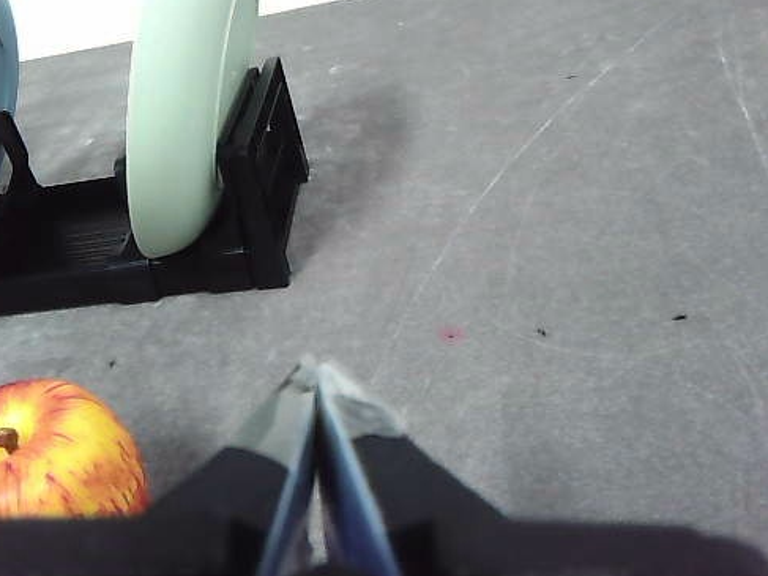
Where should a robot be, right or left of the apple, to push it away from the side edge of the picture it's nearest? Answer: Left.
Is the apple lost if only the right half of the frame is kept? Answer: Yes.
